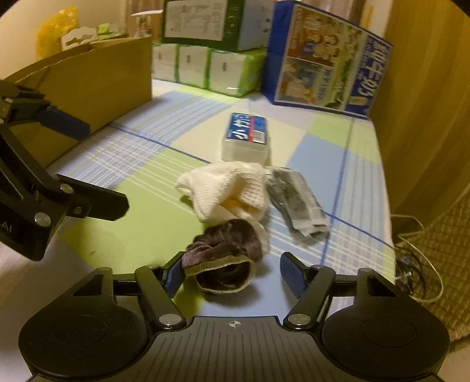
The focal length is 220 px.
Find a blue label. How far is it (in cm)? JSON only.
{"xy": [247, 127], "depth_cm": 26.7}
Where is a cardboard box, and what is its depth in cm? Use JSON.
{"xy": [97, 81], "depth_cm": 23.7}
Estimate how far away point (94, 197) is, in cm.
9.9
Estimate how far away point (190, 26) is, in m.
0.343
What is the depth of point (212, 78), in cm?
40.6
